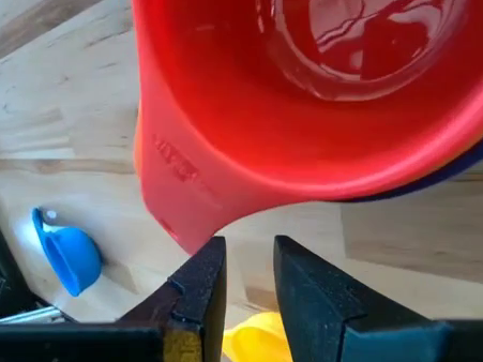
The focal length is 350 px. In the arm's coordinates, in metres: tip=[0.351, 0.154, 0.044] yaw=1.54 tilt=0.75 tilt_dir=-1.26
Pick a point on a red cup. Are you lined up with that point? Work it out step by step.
Red cup: at (332, 93)
Where the gripper would land if lowered vertically: (328, 183)
Gap right in the picture: about 0.002 m
Gap up in the picture: about 0.042 m
Picture right, in the arm's axes = (cos(yaw), sin(yaw)) = (cos(1.54), sin(1.54)) = (0.031, 1.000)
Picture up, in the arm's axes = (-sin(yaw), cos(yaw)) = (-1.000, 0.031)
Move = gap right * picture right + gap up * picture up = 0.002 * (0.031, 1.000) + 0.042 * (-1.000, 0.031) = (-0.042, 0.003) m
New position = tip + move = (0.351, 0.154) + (-0.042, 0.003) = (0.309, 0.157) m
Length of the move = sqrt((-0.042)^2 + 0.003^2) = 0.042 m
Lined up (within 0.02 m)? 0.042 >= 0.02, so no
